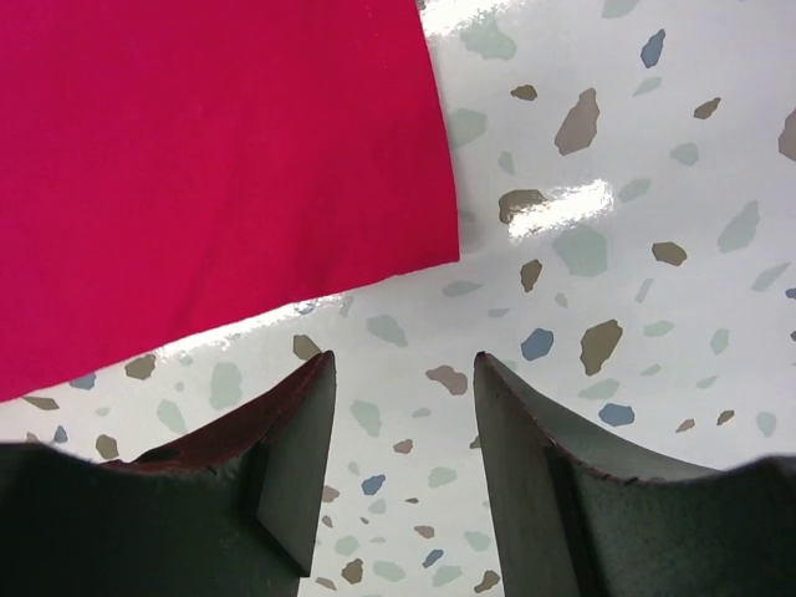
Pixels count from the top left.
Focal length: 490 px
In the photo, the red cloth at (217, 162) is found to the left of the gripper.
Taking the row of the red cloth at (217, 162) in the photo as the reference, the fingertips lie below it.
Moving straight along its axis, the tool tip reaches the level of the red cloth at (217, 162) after 3.1 inches.
